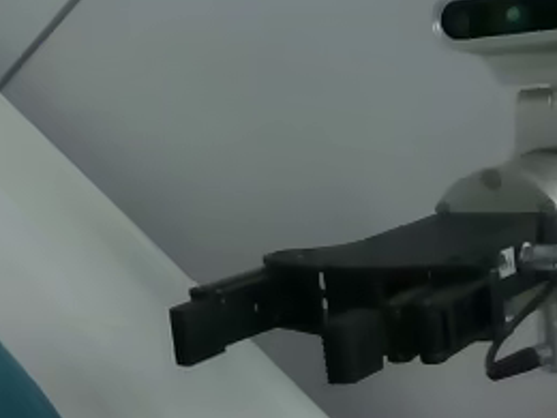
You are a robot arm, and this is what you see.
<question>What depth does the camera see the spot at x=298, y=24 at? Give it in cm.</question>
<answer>81.9 cm.</answer>
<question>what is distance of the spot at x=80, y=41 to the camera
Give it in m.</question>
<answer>0.839 m.</answer>
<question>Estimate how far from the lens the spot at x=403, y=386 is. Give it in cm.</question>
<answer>85.0 cm.</answer>
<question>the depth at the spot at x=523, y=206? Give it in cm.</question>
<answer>52.0 cm.</answer>
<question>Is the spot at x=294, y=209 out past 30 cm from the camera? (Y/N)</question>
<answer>Y.</answer>
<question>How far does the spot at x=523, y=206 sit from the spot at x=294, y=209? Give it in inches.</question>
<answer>13.1 in.</answer>
